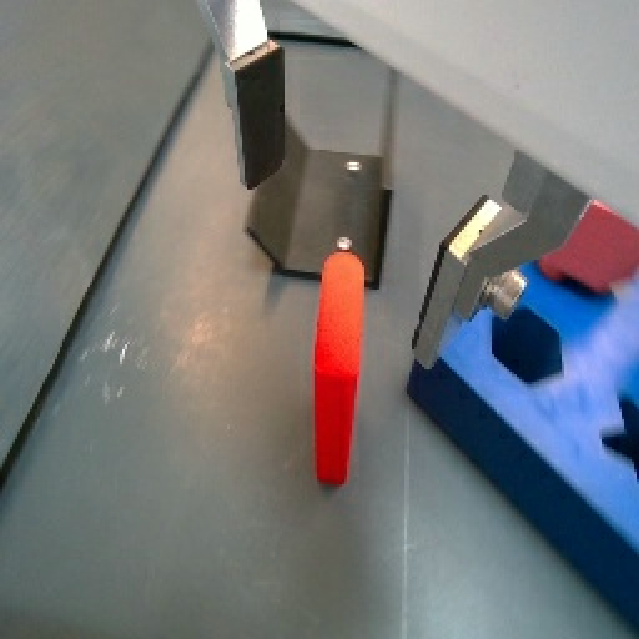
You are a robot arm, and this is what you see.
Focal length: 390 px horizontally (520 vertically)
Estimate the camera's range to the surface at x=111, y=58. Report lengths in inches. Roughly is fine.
14 in

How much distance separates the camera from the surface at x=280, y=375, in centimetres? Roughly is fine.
28 cm

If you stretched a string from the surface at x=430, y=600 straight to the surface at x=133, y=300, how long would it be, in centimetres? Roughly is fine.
26 cm

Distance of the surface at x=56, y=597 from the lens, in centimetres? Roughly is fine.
22 cm

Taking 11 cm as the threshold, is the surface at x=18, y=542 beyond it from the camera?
yes

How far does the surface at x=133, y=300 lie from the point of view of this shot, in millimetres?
309 mm

